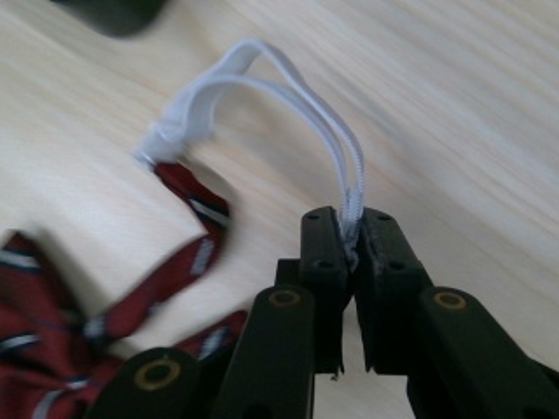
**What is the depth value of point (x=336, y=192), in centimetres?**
~14.0 cm

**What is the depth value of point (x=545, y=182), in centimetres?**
~13.0 cm

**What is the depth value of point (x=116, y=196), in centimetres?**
~15.2 cm

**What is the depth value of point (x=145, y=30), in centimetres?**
~14.8 cm

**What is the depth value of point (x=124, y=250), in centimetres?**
~15.2 cm

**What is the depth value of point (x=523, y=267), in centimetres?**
~13.1 cm

